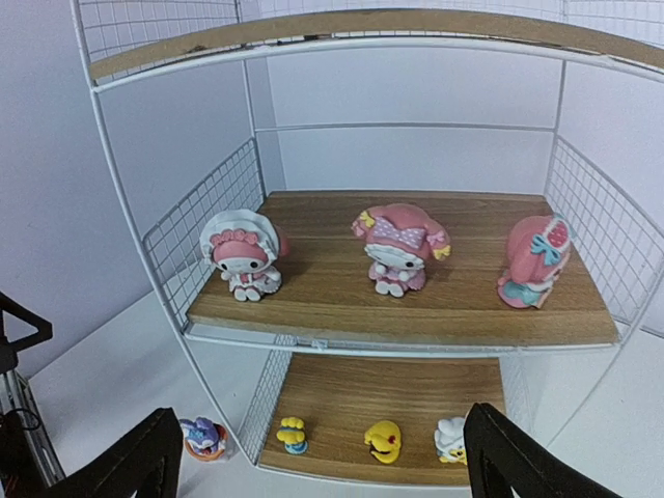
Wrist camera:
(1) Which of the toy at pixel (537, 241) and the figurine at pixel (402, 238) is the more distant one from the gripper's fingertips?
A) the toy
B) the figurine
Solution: A
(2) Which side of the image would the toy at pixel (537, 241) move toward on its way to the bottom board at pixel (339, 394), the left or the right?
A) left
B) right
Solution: A
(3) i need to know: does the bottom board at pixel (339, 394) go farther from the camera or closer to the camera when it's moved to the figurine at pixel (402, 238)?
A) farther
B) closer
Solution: B
